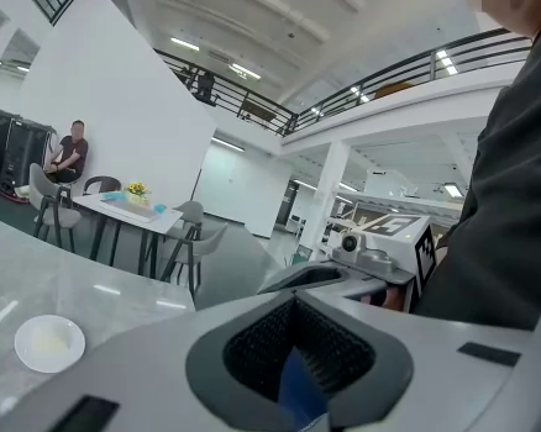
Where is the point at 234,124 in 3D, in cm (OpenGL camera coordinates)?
(-92.7, 223.2, -422.8)

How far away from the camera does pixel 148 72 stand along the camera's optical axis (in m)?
2.291

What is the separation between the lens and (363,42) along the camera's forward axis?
8.682 feet

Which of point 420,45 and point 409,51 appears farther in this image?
point 409,51

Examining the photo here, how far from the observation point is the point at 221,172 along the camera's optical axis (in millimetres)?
5230

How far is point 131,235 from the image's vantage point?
8.126 ft

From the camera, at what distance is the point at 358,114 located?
6.773 feet

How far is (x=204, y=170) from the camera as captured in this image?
16.532 feet

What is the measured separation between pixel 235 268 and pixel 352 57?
5140 millimetres

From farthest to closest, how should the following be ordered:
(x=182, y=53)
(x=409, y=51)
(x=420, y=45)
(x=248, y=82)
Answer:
(x=248, y=82)
(x=182, y=53)
(x=409, y=51)
(x=420, y=45)

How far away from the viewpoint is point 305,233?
2767mm

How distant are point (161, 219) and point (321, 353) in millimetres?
1511

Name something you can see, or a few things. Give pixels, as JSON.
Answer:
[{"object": "plate", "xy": [48, 344]}]

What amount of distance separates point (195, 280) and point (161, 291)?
165.3 cm

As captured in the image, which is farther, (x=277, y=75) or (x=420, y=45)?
(x=277, y=75)

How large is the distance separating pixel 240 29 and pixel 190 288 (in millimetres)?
6738

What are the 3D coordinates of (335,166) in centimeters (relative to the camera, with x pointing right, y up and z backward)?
(93.3, 72.0, -252.3)

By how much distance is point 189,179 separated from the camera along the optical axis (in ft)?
9.783
